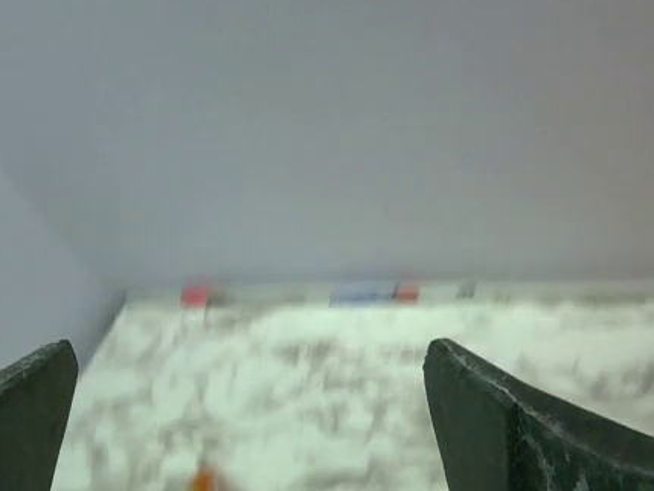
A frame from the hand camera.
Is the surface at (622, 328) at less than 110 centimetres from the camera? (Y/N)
Y
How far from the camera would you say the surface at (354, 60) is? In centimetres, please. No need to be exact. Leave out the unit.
58
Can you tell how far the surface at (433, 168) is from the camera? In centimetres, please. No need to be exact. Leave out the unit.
64
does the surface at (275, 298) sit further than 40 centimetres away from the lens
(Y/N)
Y
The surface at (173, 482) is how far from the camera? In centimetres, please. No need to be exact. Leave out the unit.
68
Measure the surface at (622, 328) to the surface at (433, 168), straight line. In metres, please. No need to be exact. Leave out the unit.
0.25
